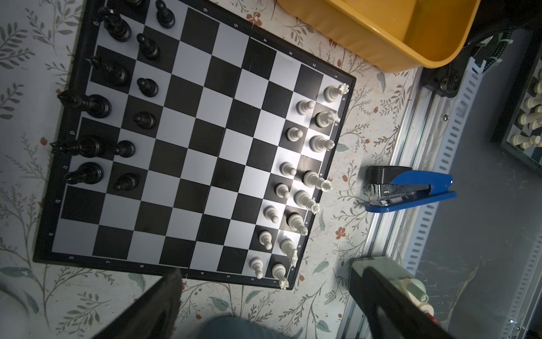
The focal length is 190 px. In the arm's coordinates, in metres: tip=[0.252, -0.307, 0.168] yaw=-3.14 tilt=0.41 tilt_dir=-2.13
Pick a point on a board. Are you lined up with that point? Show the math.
Board: at (82, 223)
Going straight down, the gripper lands at: (242, 200)
Offset right in the image ≈ -0.160 m
Offset up in the image ≈ -0.010 m
Image right, in the arm's axes = (cos(yaw), sin(yaw)) = (cos(-3.14), sin(-3.14)) = (-1.000, -0.002)
Image up, in the arm's axes = (-sin(yaw), cos(yaw)) = (0.002, -1.000)
Move = offset right × image right + offset up × image up = -0.160 × (-1.000, -0.002) + (-0.010) × (0.002, -1.000) = (0.160, 0.010) m
Target = tip + move = (0.252, -0.307) + (0.160, 0.010) = (0.412, -0.297) m
Distance to move = √(0.160² + 0.010²) = 0.160 m
Lined up (within 0.02 m)? 0.160 ≥ 0.02, so no
